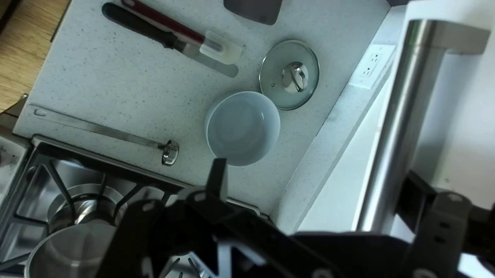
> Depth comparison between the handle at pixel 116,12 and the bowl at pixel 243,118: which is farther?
The bowl
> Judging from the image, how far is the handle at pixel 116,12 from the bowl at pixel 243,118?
Around 33.0 centimeters
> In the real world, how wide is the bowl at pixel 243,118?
Around 17.5 centimeters
